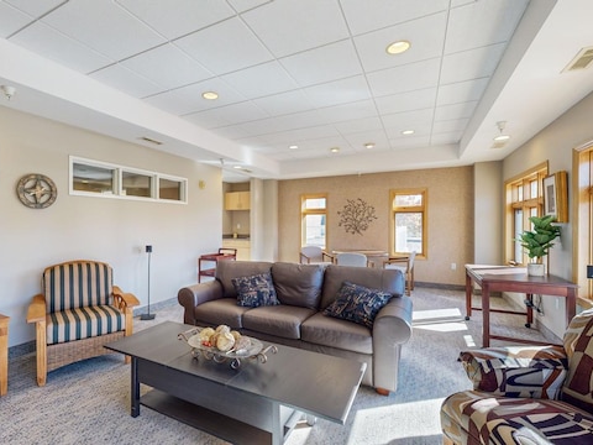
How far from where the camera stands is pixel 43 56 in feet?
7.87

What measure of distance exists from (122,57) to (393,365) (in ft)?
10.7

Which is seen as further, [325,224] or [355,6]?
[325,224]

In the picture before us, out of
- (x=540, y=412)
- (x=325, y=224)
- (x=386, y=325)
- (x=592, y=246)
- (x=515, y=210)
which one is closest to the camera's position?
(x=540, y=412)

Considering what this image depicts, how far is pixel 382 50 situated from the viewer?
104 inches

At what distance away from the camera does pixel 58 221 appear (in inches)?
129

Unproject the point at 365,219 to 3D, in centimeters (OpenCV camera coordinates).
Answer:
(141, -7, 711)

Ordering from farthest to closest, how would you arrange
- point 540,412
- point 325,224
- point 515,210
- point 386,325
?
point 325,224, point 515,210, point 386,325, point 540,412

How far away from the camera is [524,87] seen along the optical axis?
2.85m

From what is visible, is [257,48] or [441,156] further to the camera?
[441,156]

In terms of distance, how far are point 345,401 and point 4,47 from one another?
333cm

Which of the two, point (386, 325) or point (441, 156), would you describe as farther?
point (441, 156)

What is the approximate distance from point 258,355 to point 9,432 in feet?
5.46

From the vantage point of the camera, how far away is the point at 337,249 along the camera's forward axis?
7319 millimetres

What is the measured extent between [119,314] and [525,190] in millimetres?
5597

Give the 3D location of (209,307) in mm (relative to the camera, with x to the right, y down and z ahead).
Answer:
(-896, 855, 3138)

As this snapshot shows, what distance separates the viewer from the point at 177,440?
73.7 inches

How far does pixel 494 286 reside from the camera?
3.50m

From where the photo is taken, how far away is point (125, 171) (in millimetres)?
4155

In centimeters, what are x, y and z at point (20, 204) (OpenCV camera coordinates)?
(-282, -18, 292)

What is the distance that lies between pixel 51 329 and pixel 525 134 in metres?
5.55

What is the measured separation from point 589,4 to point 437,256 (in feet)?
17.4

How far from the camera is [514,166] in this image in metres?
5.26
